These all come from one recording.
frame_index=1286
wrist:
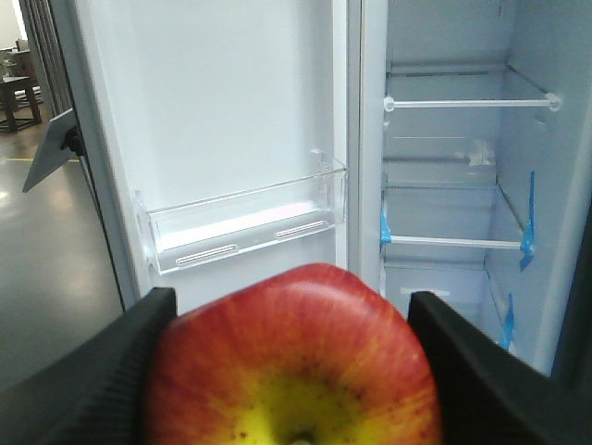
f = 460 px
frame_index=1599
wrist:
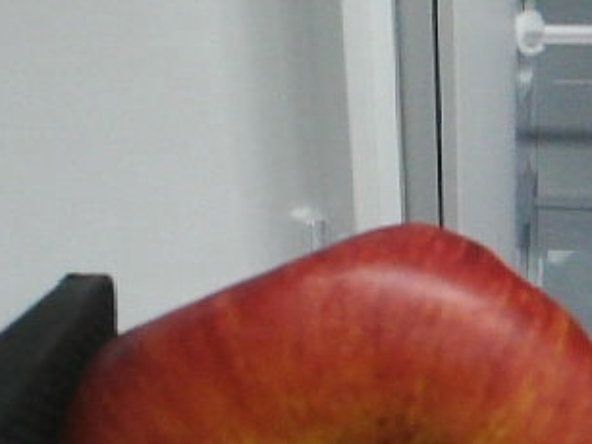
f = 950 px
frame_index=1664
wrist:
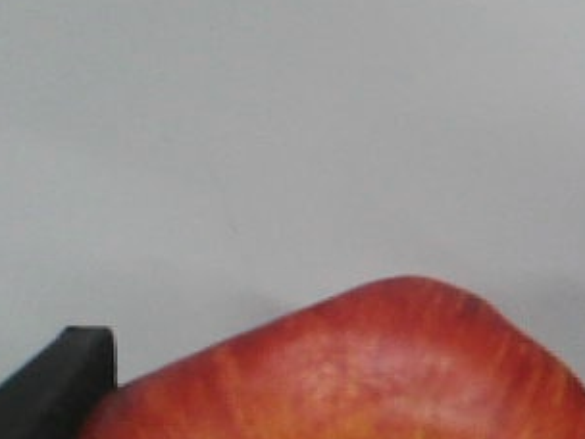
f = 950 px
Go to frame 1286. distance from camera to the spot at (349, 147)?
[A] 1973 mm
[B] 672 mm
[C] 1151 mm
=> B
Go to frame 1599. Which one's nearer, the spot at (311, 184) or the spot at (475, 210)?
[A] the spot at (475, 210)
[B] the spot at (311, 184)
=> B
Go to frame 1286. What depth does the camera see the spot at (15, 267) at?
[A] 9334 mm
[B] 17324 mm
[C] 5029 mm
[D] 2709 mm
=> D
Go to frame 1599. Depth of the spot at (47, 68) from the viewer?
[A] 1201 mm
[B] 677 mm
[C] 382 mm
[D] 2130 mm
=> C
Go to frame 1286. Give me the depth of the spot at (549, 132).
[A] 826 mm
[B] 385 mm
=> A
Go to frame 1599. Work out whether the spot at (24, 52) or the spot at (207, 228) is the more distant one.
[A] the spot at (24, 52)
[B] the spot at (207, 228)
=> B
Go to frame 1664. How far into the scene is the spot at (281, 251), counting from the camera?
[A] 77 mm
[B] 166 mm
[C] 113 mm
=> B
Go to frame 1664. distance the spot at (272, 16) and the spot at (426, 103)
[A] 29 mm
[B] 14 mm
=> A
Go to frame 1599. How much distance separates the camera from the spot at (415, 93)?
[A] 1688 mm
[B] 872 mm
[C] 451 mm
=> C
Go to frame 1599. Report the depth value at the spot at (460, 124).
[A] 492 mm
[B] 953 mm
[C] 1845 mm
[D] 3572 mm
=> A
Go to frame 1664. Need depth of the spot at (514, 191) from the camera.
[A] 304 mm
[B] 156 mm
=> B
